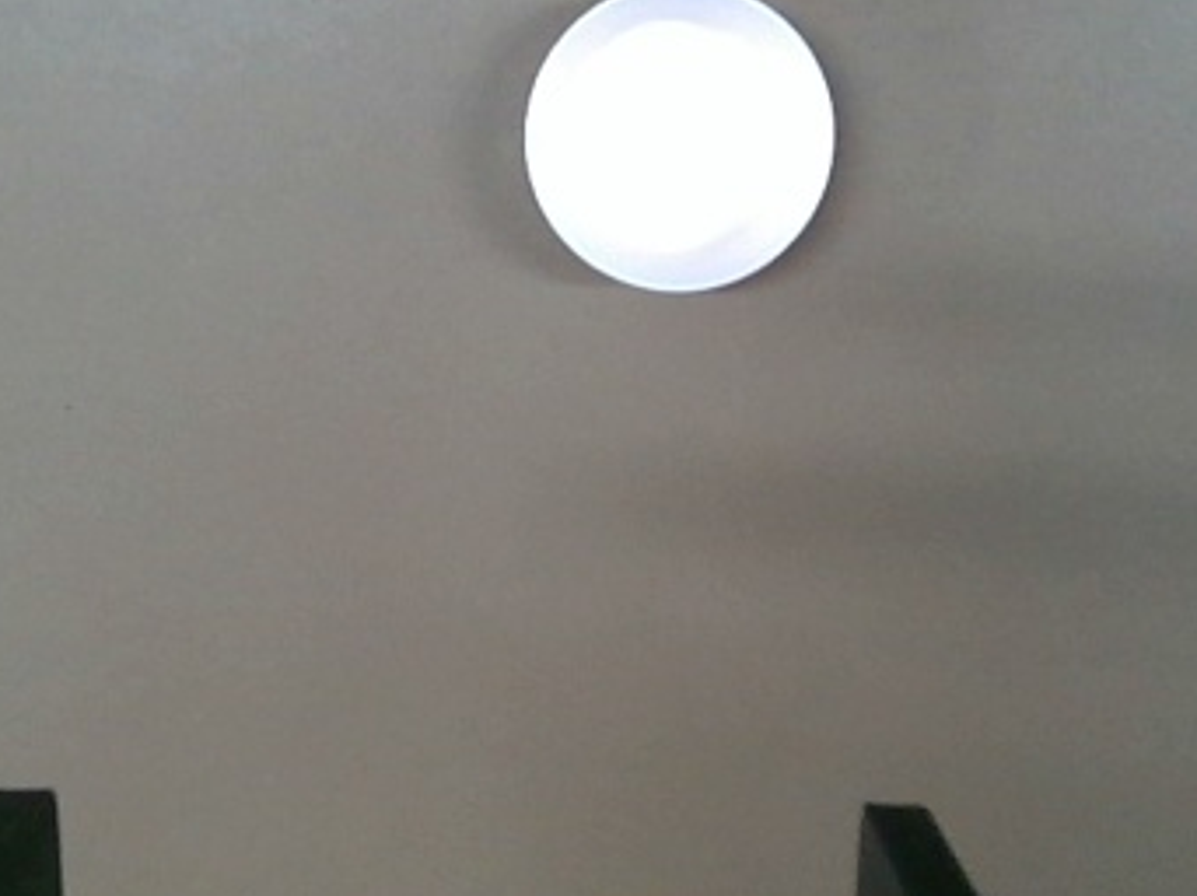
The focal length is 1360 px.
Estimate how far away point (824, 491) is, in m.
0.593
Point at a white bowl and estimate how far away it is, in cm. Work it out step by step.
Pixel: (677, 141)
Edges: (526, 136), (834, 136)
Span in pixels = 834 - 526 = 308 px
Physical span ≈ 12.4 cm
Depth = focal length × physical span / span in pixels = 1360 × 12.4 / 308 = 54.8 cm
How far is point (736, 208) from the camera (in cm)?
56.0
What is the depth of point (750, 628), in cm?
60.4
